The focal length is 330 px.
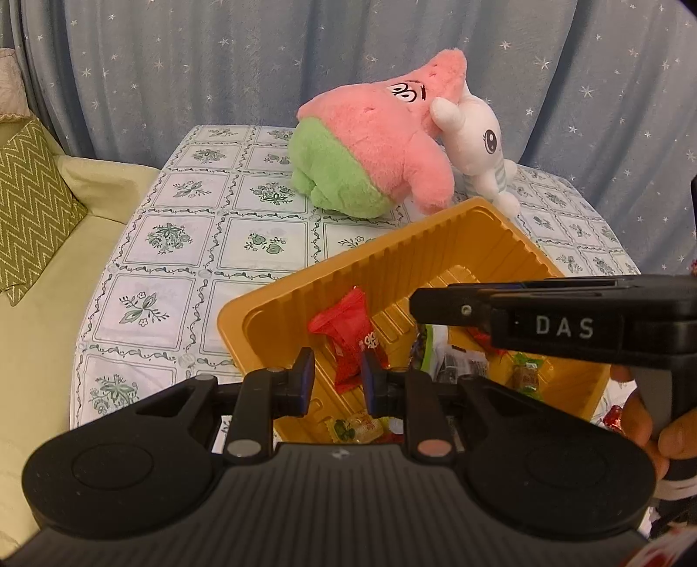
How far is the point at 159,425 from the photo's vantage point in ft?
0.202

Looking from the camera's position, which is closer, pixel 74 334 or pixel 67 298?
pixel 74 334

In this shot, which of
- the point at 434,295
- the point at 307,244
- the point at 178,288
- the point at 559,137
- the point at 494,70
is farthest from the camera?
the point at 559,137

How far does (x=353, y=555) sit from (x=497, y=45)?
67.9 centimetres

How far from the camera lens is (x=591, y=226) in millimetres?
467

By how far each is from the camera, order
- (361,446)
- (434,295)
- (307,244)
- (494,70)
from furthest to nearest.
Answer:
(494,70) → (307,244) → (434,295) → (361,446)

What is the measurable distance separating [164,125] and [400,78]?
2.204ft

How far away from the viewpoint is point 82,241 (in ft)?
2.243

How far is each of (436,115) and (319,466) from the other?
34.2 cm

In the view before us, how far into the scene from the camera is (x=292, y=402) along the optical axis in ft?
0.312

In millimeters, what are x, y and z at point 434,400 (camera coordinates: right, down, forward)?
(25, 33, 80)

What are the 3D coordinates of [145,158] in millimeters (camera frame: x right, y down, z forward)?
(-584, -353, 802)

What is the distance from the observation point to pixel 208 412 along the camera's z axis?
3.18 inches

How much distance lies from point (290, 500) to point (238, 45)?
0.738 metres

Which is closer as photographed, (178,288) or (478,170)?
(178,288)

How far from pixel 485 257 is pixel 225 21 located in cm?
66.0

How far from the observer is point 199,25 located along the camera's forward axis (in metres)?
0.491

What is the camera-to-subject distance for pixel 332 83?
62.6 cm

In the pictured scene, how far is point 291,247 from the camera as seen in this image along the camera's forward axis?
315 millimetres

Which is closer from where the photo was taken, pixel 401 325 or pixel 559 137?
pixel 401 325

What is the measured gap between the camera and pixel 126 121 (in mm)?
714

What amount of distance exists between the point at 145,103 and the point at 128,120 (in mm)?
105

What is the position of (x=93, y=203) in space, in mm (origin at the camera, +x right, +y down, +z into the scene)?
(-722, -214, 732)
